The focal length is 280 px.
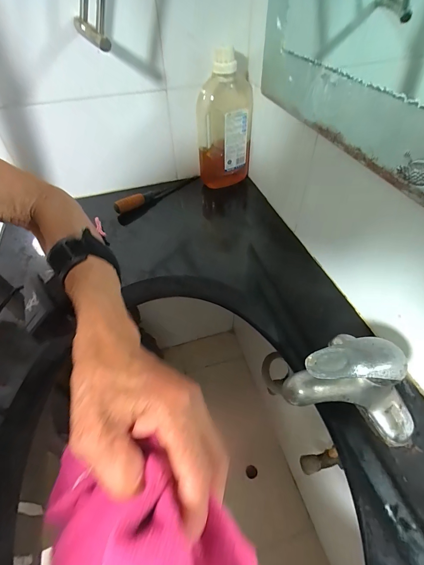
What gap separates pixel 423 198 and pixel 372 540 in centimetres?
32.7

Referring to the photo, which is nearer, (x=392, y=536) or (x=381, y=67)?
(x=392, y=536)

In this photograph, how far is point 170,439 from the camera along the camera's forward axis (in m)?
0.152

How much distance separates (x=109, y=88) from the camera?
55.0cm

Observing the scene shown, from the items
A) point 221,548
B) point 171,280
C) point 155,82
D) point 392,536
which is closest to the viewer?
point 221,548

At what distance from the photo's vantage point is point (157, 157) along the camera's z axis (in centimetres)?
72.5

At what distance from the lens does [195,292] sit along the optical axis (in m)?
0.468

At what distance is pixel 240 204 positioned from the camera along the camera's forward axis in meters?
0.658

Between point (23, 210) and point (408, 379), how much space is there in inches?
18.61

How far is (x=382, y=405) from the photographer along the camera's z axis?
1.026ft

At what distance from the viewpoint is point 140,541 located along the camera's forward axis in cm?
12.4

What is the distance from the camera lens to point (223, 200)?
2.197ft

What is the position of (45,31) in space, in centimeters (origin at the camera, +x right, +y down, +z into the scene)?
(-26.9, -40.6, 45.6)

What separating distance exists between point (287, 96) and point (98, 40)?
1.179 ft

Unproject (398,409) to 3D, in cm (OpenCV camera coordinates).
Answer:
(20.7, 14.0, 31.3)

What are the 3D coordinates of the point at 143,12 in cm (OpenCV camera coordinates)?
(-11.5, -45.3, 47.3)

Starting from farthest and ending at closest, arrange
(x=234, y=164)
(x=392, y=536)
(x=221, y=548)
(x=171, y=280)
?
1. (x=234, y=164)
2. (x=171, y=280)
3. (x=392, y=536)
4. (x=221, y=548)

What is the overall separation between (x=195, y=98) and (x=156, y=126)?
0.126 metres

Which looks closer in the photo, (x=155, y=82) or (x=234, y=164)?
(x=155, y=82)

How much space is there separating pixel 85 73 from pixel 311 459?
861 millimetres

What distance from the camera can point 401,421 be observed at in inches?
12.21

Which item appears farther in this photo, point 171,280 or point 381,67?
point 381,67

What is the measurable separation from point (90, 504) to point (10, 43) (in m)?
0.640
